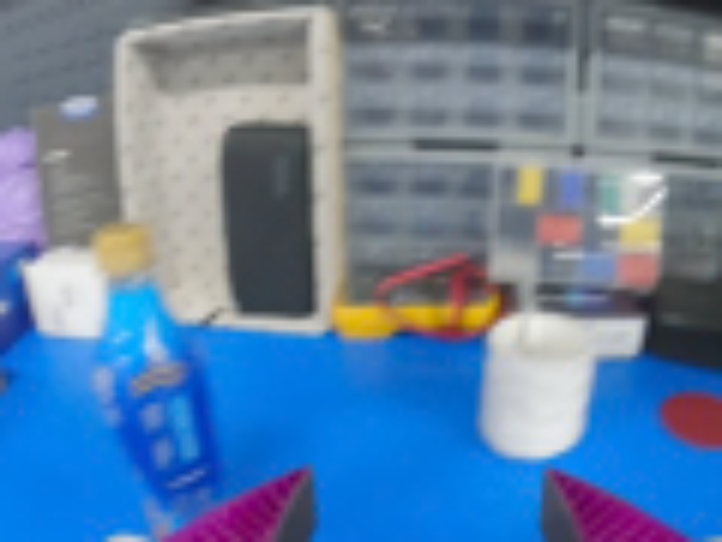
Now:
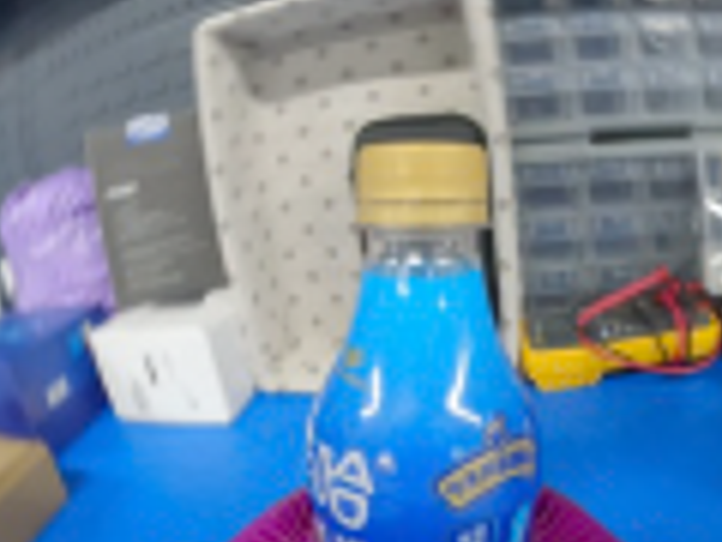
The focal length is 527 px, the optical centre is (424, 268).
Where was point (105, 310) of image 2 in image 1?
[37, 247]
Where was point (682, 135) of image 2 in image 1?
[492, 149]
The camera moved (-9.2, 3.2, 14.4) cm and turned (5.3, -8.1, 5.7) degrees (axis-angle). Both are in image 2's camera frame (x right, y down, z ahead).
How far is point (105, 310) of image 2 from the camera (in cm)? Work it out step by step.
In image 1: (37, 247)
Lens distortion: too large to triangulate
Estimated depth ≈ 51.2 cm
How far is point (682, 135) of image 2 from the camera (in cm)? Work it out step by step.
In image 1: (492, 149)
Lens distortion: too large to triangulate
Estimated depth ≈ 43.8 cm
